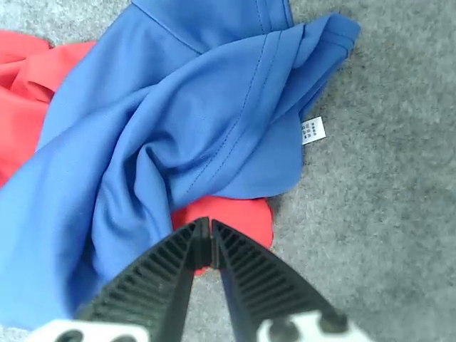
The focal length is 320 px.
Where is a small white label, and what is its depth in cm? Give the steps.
Location: (313, 130)
Opposite edges: (302, 134), (323, 126)
Size in pixels = sqrt((323 - 302)^2 + (134 - 126)^2) = 22 px
True size ≈ 1.4 cm
Depth = focal length * true size / size in pixels = 320 * 1.4 / 22 = 20.4 cm
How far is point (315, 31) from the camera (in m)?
0.173
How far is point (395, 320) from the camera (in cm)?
25.8
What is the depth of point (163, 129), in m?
0.180
